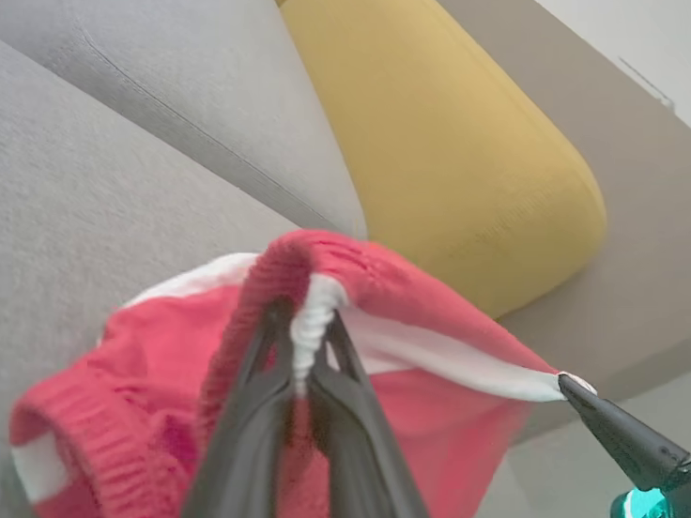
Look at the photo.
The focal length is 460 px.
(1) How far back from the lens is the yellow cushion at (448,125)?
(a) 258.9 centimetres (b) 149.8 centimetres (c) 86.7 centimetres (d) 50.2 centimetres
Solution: c
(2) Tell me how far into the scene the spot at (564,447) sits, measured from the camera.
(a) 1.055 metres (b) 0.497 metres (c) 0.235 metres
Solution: a
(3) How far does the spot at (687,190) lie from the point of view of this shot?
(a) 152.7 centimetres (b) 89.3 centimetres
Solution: b
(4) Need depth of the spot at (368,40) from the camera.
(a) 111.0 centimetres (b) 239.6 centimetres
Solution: a
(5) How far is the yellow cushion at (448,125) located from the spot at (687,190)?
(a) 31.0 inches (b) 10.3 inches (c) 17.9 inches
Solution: c
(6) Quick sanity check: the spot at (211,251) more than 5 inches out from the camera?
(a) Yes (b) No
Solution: a
